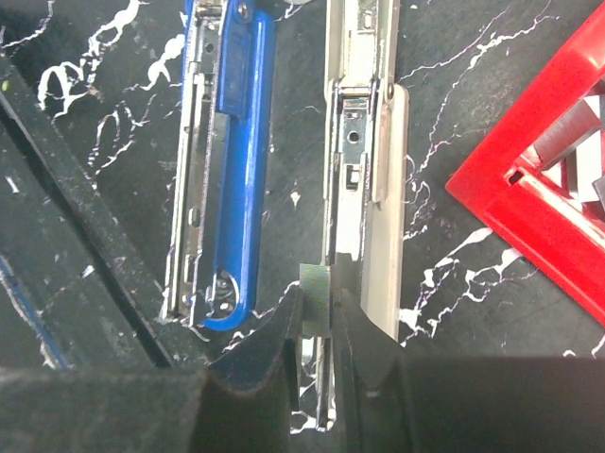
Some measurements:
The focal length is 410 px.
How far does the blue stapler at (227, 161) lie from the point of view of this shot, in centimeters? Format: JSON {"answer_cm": 18.5}
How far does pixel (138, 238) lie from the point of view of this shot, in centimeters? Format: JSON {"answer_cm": 23.1}
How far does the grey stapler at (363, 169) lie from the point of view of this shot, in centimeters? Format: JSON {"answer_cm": 15.4}
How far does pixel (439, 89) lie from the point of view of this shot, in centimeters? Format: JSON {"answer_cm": 16.4}
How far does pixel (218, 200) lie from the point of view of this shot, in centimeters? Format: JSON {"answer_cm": 18.3}
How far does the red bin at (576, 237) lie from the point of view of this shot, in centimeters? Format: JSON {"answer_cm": 11.6}
